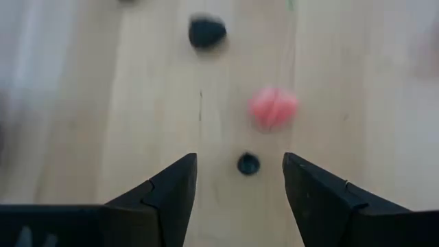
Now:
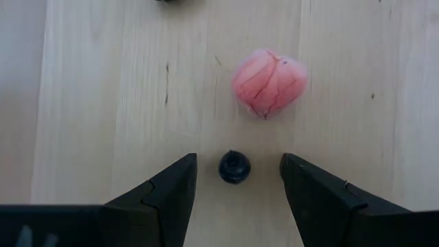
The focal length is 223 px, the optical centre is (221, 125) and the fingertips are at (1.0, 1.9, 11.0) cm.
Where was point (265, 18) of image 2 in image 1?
[269, 63]
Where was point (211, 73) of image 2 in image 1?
[232, 99]
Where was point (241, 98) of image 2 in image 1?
[254, 116]
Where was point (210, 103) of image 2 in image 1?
[231, 120]
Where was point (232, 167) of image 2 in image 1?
[246, 163]
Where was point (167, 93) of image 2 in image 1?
[201, 112]
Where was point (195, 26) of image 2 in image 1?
[221, 66]
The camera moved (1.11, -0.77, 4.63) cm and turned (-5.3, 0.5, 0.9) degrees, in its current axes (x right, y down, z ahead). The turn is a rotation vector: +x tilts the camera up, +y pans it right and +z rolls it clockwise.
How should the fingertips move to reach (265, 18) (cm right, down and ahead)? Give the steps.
Match in image 1: (269, 63)
Lens distortion: small
Corrected for the turn = (269, 63) rotated by (5.3, -0.5, -0.9) degrees = (267, 39)
Parallax in y = 39 - 18 = 21 px
Pixels from centre = 39 - 125 = -86 px
Depth = (focal length * move down - pixels from centre * move ahead) / parallax = (223 * (-0.77) - (-86) * 4.63) / 21 = (-171.71 - (-398.18)) / 21 = 226.47 / 21 = 10.8 cm
Right of the camera = (x - centre x) * depth / focal length = (265 - 221) * 10.8 / 223 = 2.1 cm
Down from the camera = (y - centre y) * depth / focal length = (18 - 125) * 10.8 / 223 = -5.2 cm
Offset = (right, down, depth) - fingertips = (2.1, -5.2, 10.8) - (1.0, 1.9, 11.0) = (1.1, -7.1, -0.2) cm
Would the fingertips close on that exact spot? no
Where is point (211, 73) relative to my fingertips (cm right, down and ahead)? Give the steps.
Match in image 1: (232, 99)
Lens distortion: small
Corrected for the turn = (232, 99) rotated by (5.3, -0.5, -0.9) degrees = (230, 78)
Parallax in x = 230 - 211 = 19 px
Pixels from centre = 230 - 221 = 9 px
Depth = (focal length * move right - pixels from centre * move ahead) / parallax = (223 * 1.11 - 9 * 4.63) / 19 = (247.53 - 41.67) / 19 = 205.86 / 19 = 10.8 cm
Right of the camera = (x - centre x) * depth / focal length = (211 - 221) * 10.8 / 223 = -0.5 cm
Down from the camera = (y - centre y) * depth / focal length = (73 - 125) * 10.8 / 223 = -2.5 cm
Offset = (right, down, depth) - fingertips = (-0.5, -2.5, 10.8) - (1.0, 1.9, 11.0) = (-1.5, -4.4, -0.2) cm
Would the fingertips close on that exact spot? no
